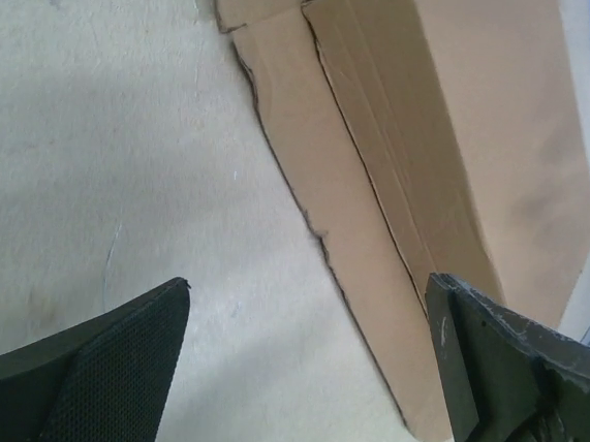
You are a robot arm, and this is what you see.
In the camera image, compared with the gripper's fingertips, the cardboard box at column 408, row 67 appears higher.
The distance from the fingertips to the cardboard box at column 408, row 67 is 11.1 cm.
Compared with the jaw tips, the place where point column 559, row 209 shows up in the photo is higher.
